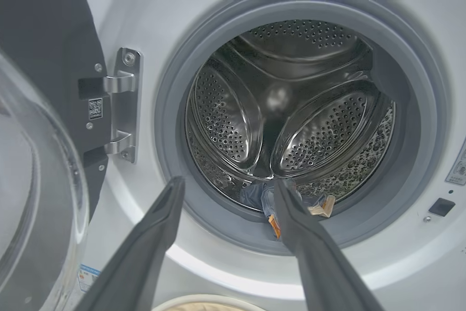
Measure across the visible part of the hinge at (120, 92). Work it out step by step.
Real span ~ 12.6 cm
Endpoints: (116, 153), (124, 48)
Span in pixels = sqrt((124 - 116)**2 + (153 - 48)**2) = 105 px
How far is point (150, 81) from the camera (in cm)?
25.7
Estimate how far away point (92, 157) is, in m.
0.254
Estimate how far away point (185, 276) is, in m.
0.383
